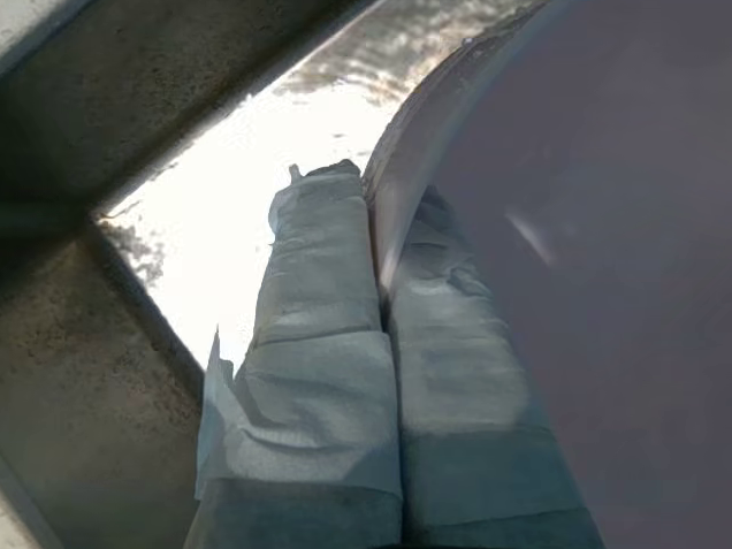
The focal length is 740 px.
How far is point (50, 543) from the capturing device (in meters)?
0.28

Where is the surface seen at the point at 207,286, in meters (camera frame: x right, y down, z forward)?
(-0.106, 0.007, 0.485)

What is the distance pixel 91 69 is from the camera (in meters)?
0.32

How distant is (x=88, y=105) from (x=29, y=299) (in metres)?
0.11

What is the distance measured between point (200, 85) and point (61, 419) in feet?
0.66

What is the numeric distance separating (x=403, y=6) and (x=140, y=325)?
0.27 metres

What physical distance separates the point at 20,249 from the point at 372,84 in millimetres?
238

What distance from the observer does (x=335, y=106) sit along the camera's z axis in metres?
0.48

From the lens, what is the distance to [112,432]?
15.04 inches

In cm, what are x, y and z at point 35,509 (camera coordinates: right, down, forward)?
(-13.3, 9.4, 29.0)

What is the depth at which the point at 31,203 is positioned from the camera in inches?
16.06

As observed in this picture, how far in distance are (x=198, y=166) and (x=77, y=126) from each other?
0.12 metres

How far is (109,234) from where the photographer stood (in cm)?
47.5

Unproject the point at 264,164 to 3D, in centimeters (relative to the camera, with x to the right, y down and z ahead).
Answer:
(-6.8, -7.3, 48.0)

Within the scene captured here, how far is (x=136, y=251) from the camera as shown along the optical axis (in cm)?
47.8

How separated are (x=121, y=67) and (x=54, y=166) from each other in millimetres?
83

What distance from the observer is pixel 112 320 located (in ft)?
1.47

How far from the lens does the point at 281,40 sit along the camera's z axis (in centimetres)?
44.9
